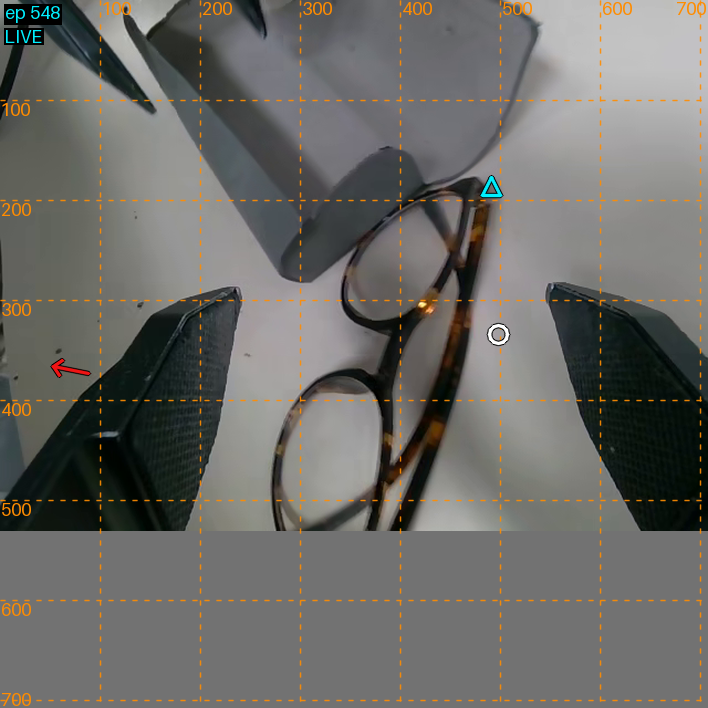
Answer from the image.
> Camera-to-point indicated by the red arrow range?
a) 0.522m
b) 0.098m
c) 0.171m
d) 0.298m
c)
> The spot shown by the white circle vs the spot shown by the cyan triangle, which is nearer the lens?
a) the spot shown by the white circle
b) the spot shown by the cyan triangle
a)
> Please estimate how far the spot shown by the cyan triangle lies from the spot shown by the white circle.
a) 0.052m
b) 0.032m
a)
